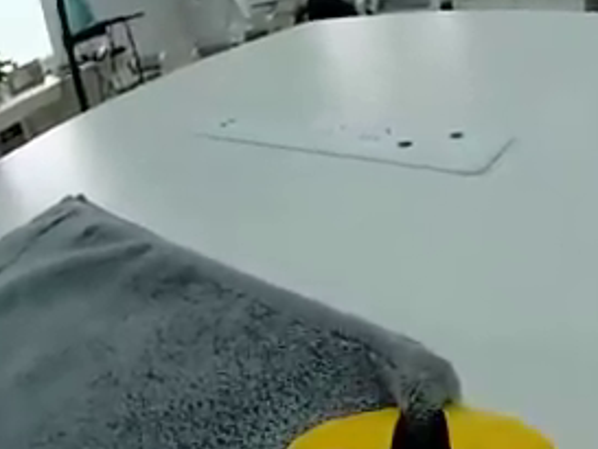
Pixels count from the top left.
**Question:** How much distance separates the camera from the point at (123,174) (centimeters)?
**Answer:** 38.2 cm.

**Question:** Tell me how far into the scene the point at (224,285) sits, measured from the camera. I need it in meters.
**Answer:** 0.179 m.

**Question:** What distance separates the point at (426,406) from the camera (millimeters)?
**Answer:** 111 mm.

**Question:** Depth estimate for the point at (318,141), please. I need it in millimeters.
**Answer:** 325 mm.

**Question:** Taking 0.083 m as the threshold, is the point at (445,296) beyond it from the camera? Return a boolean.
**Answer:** True

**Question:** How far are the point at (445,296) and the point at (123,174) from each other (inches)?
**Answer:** 12.2 in.

